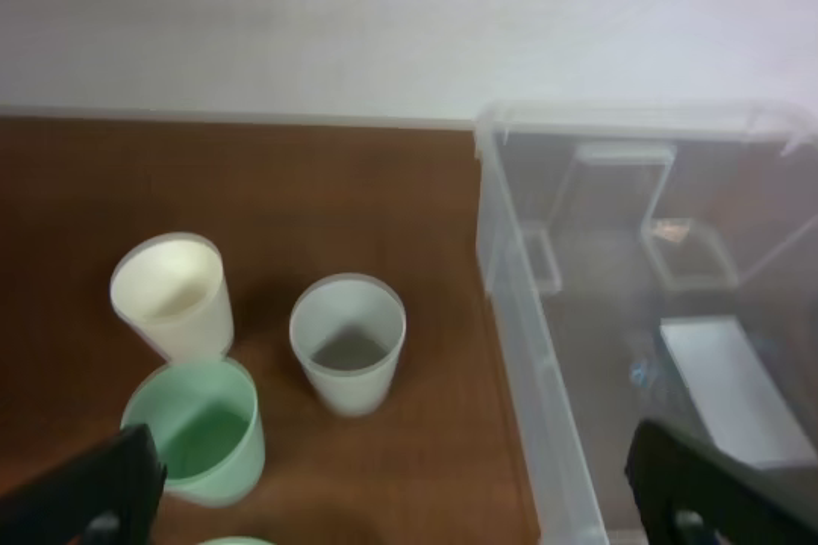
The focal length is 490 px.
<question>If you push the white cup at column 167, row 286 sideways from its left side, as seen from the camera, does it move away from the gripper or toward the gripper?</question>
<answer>toward the gripper</answer>
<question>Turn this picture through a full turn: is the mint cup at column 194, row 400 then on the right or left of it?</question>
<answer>left</answer>
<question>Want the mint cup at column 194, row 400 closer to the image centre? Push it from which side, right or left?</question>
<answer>left</answer>
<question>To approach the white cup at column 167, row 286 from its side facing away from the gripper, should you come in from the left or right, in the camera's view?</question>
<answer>left</answer>
